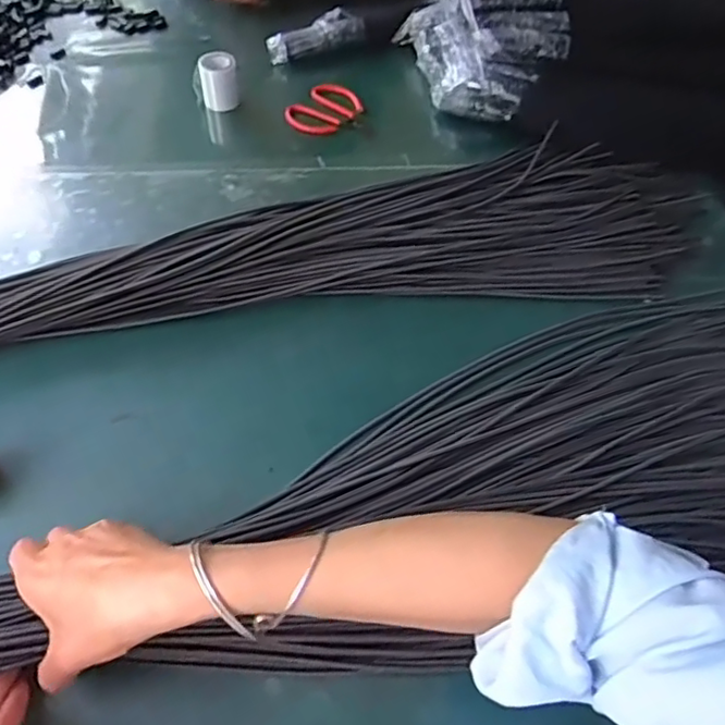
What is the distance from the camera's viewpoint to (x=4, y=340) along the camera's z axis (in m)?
0.543

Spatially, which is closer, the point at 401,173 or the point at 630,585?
the point at 630,585

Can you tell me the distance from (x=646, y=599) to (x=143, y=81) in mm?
810

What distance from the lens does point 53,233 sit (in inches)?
25.20

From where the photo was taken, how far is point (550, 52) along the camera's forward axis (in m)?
0.730

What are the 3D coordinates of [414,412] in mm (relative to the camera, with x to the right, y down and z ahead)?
(44, 42, 539)

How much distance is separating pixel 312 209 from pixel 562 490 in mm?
348

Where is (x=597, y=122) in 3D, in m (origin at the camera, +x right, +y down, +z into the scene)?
(0.365, -0.374, 0.990)

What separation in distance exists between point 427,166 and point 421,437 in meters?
0.359

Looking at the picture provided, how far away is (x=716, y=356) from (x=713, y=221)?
18.7 cm

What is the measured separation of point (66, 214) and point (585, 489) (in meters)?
0.564

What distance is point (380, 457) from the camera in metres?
0.500

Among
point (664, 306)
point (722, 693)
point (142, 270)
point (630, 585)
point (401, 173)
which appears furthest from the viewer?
point (401, 173)

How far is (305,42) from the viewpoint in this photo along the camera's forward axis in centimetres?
82.7

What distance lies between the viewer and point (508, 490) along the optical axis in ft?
1.575

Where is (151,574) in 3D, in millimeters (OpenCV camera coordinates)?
(-114, 115, 345)

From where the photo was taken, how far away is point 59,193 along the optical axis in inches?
26.74

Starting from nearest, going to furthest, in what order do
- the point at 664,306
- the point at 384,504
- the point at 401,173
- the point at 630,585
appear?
the point at 630,585 → the point at 384,504 → the point at 664,306 → the point at 401,173

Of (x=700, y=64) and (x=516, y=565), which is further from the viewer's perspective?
(x=700, y=64)

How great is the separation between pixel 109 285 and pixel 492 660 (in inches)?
17.02

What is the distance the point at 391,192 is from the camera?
0.667 m

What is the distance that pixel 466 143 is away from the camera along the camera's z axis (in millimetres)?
782

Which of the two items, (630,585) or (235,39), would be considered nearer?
(630,585)
